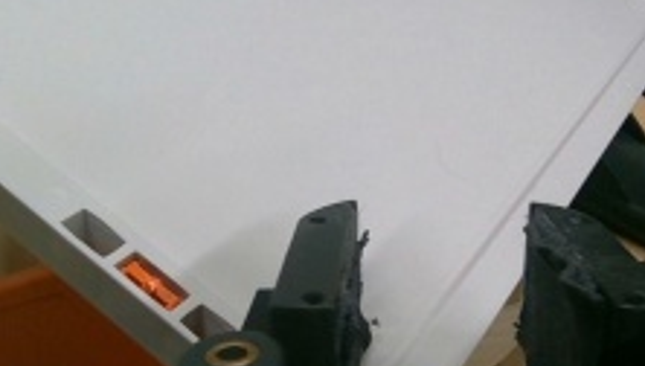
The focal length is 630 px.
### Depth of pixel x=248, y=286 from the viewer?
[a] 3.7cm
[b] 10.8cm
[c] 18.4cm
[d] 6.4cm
[b]

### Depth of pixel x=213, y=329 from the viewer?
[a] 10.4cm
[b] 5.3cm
[a]

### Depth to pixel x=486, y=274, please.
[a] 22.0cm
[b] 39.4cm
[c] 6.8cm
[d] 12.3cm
[d]

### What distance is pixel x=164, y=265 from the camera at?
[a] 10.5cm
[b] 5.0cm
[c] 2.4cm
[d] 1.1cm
[a]

